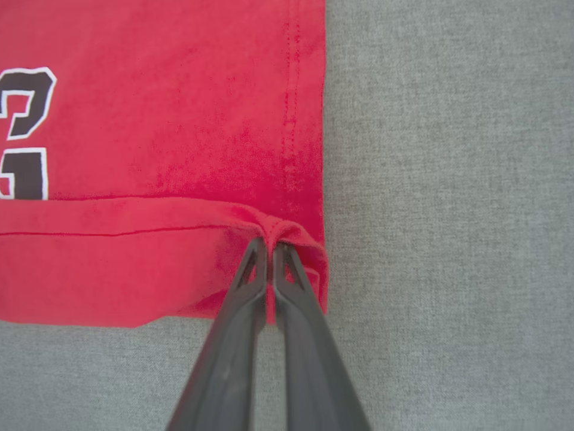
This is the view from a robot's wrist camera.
depth of the spot at pixel (x=455, y=148) - 5 inches
the spot at pixel (x=455, y=148) to the spot at pixel (x=129, y=413) straight line - 8 inches
the spot at pixel (x=310, y=33) z distance from camera - 5 inches
the spot at pixel (x=33, y=404) rearward offset from the spot at pixel (x=408, y=363) - 1 inch
